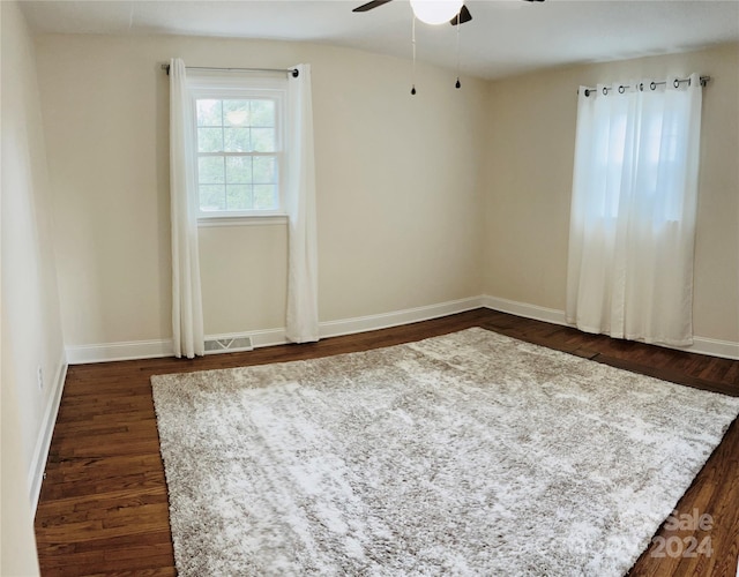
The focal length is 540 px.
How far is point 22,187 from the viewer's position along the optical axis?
3041mm

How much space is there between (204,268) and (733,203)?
4181 mm

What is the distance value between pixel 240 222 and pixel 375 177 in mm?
1327

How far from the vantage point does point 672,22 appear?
358 cm

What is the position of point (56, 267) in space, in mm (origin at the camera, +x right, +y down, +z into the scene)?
(-2334, -159, 4039)

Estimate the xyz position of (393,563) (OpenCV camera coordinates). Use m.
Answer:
(0.09, 1.01, 1.98)

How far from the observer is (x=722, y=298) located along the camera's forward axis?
4.32 metres

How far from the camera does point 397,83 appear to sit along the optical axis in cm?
495

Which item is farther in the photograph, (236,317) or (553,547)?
(236,317)

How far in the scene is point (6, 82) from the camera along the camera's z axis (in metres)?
2.79

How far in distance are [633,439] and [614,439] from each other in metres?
0.10

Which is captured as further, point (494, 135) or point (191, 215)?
point (494, 135)

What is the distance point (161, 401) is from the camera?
11.3 ft

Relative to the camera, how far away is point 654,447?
2850 mm

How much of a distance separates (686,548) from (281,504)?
5.35 feet

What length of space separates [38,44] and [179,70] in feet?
3.10

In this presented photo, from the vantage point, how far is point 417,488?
247cm

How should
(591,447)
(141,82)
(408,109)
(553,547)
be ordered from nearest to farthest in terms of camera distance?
(553,547), (591,447), (141,82), (408,109)

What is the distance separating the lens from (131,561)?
2025 millimetres

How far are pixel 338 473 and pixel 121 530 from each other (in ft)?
3.11

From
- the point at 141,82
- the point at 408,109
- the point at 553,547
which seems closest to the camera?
the point at 553,547

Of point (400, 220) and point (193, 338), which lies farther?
point (400, 220)

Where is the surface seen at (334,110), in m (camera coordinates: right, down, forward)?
(-0.30, -1.53, 4.65)
